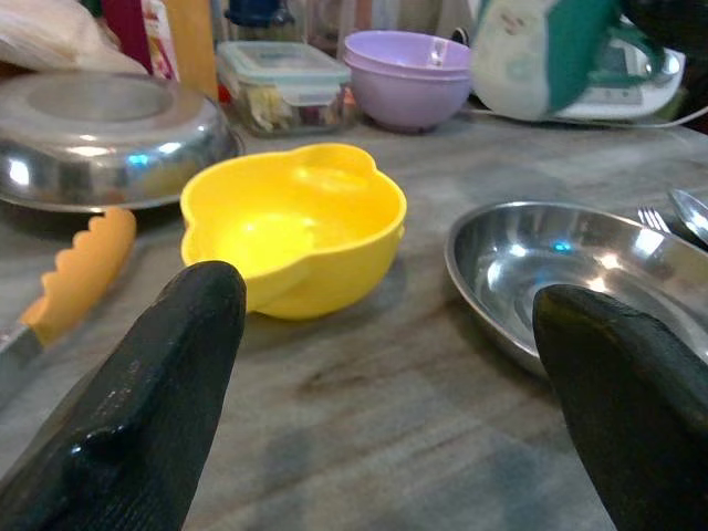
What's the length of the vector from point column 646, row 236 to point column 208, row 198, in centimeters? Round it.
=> 25cm
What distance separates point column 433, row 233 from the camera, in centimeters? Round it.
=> 31cm
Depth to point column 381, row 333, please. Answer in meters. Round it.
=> 0.23m
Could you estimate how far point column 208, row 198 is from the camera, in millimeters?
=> 229mm
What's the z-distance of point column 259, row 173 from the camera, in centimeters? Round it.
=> 26cm
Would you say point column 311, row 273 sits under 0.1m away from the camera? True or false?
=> false
